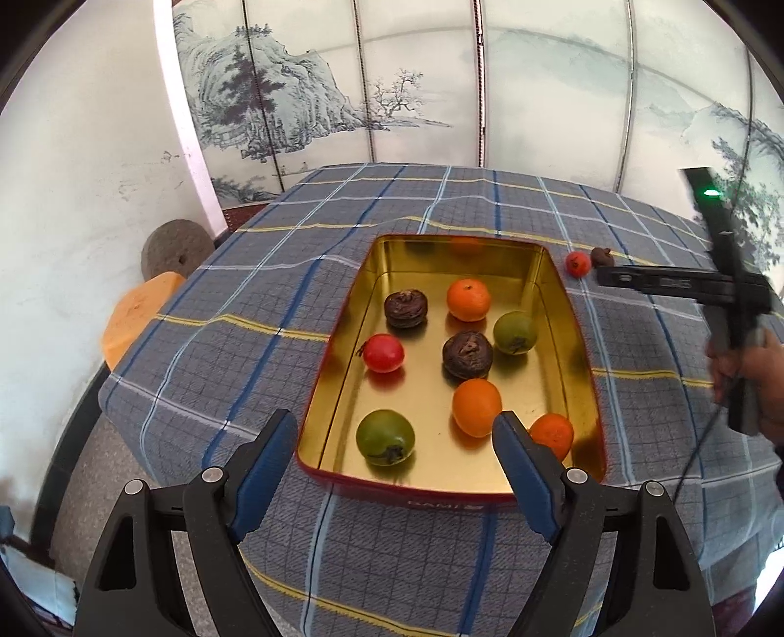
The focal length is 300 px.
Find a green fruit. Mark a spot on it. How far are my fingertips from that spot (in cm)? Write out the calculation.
Where the fingertips would meet: at (392, 410), depth ≈ 13.1 cm
Green fruit: at (385, 434), depth ≈ 17.0 cm
Ahead = object depth - fingertip depth = 17.0 - 13.1 = 3.9 cm
Right of the fingertips ≈ -0.4 cm
Down from the fingertips ≈ 2.6 cm
Straight-line distance = sqrt(ahead^2 + right^2 + down^2) = sqrt(3.9^2 + (-0.4)^2 + 2.6^2) = 4.7 cm
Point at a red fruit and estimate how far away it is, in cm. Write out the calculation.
Location: (382, 352)
Edge pixels: (370, 337), (395, 369)
Apparent span = sqrt((395 - 370)^2 + (369 - 337)^2) = 41 px
Physical span ≈ 3.1 cm
Distance from the camera = focal length * physical span / apparent span = 300 * 3.1 / 41 = 22.7 cm
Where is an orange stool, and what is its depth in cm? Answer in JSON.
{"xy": [137, 308], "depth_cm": 64.2}
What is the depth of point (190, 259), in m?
1.33
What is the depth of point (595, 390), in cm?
15.5
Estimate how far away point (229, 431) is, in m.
0.21
